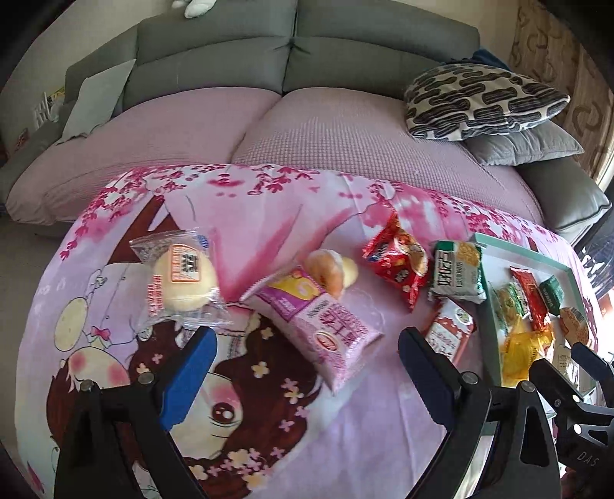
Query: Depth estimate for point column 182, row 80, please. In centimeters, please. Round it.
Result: 60
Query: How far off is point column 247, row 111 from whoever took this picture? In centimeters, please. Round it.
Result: 52
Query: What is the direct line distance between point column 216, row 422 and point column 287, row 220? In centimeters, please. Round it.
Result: 21
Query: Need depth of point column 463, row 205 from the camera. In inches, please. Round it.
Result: 12
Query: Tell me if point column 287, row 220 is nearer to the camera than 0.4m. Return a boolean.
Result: True
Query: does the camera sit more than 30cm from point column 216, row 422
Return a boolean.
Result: False
